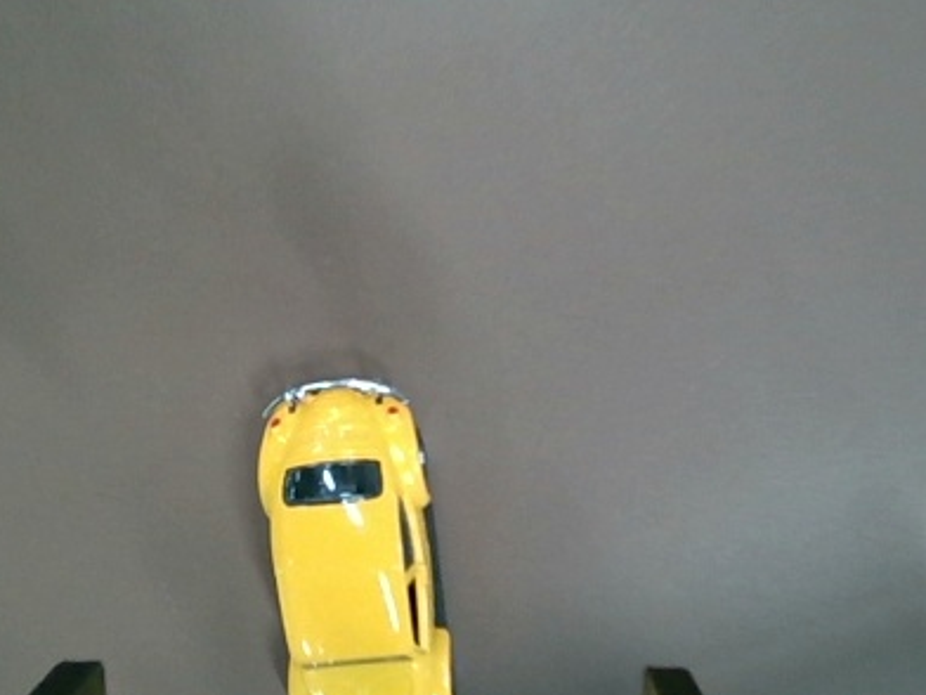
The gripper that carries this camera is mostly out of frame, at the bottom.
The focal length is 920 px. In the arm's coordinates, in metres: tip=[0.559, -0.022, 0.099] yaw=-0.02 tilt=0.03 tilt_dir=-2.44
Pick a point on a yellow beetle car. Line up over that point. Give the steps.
Yellow beetle car: pixel (346, 495)
Where the gripper would land: (406, 543)
Error right in the image ≈ -0.015 m
Error up in the image ≈ 0.013 m
Image right, in the arm's axes = (cos(yaw), sin(yaw)) = (cos(-0.02), sin(-0.02)) = (1.000, -0.020)
Image up, in the arm's axes = (-sin(yaw), cos(yaw)) = (0.020, 1.000)
Move = error right × image right + error up × image up = -0.015 × (1.000, -0.020) + 0.013 × (0.020, 1.000) = (-0.015, 0.013) m
New position = tip + move = (0.559, -0.022) + (-0.015, 0.013) = (0.544, -0.009) m
Length of the move = √((-0.015)² + 0.013²) = 0.01985 m
Lined up already (within 0.02 m)? 0.01985 < 0.02, so yes
